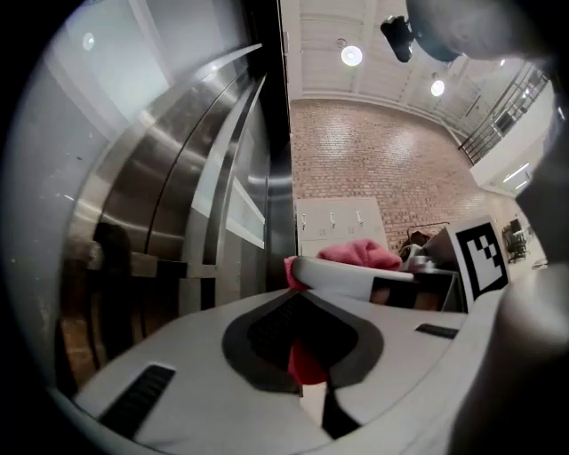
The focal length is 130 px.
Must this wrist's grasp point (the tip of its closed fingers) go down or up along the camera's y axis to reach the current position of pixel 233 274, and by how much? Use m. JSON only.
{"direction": "down", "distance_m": 0.141}

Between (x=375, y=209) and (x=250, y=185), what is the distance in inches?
49.42

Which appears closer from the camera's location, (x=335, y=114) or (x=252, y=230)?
(x=252, y=230)

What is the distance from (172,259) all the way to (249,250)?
474 mm

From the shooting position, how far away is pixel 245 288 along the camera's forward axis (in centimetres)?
58.2

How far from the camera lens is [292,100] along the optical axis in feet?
9.134

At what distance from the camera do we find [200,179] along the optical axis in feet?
1.001

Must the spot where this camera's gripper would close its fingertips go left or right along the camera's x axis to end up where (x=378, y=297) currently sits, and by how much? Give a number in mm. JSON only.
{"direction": "right", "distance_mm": 56}

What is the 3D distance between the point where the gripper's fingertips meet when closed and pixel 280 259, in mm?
906

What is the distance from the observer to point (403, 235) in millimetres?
1574

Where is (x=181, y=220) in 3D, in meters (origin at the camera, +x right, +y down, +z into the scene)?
(-0.235, -0.009, 0.243)

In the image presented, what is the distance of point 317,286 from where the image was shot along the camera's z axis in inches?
4.08

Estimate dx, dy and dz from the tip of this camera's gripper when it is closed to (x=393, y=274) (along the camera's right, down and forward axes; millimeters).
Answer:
(65, -18, -31)

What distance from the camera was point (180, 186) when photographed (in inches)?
9.37

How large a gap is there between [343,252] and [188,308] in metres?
0.337

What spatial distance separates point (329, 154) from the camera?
2061mm

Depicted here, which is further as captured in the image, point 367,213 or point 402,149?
point 402,149

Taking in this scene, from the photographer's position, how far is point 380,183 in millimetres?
1842

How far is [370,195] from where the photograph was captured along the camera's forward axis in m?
1.780

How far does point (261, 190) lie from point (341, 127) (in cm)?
252.0

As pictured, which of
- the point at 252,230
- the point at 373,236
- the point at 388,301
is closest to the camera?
the point at 388,301

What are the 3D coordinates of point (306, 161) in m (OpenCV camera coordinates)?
(0.252, -1.029, 2.031)

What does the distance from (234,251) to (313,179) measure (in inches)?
66.75

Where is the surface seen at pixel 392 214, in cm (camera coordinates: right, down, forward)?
(148.2, -15.1, 167.5)

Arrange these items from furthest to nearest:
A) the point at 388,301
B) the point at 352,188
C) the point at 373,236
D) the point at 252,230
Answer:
1. the point at 352,188
2. the point at 373,236
3. the point at 252,230
4. the point at 388,301

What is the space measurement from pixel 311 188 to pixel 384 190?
115.8cm
